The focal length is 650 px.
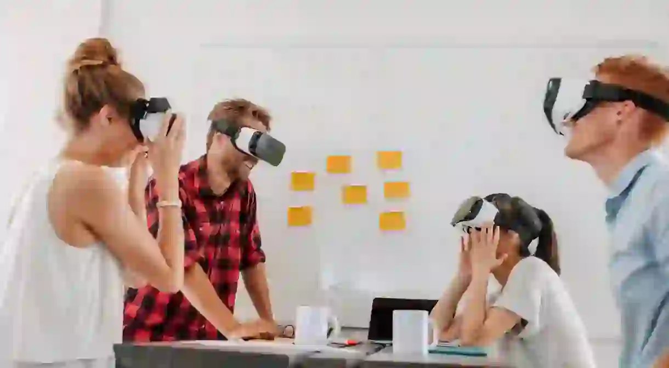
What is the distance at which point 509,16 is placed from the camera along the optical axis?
8.25ft

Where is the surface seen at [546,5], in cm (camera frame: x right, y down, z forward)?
(82, -69, 251)

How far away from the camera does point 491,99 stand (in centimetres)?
250

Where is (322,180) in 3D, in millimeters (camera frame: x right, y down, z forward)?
(-49, -15, 2557)

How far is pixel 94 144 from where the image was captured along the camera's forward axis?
60.0 inches

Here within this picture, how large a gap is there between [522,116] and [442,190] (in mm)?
417

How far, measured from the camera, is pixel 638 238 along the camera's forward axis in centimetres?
130

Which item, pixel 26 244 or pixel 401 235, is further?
pixel 401 235

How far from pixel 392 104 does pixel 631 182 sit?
128 cm

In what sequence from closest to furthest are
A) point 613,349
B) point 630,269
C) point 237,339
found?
1. point 630,269
2. point 237,339
3. point 613,349

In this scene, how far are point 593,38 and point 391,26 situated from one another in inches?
30.3

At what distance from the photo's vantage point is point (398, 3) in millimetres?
2576

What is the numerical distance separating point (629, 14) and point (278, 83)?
1.38 metres

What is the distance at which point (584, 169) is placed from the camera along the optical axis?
244 centimetres

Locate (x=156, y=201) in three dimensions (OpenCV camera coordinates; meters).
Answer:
(-0.53, 0.05, 1.93)

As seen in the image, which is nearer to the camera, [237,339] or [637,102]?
[637,102]

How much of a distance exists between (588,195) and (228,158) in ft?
4.41

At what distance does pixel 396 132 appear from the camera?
2.54m

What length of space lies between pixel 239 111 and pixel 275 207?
472 millimetres

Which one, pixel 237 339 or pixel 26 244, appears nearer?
pixel 26 244

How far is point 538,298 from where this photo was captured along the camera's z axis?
172 cm

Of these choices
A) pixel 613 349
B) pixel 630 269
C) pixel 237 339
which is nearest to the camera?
pixel 630 269

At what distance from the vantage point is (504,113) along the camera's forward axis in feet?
8.16
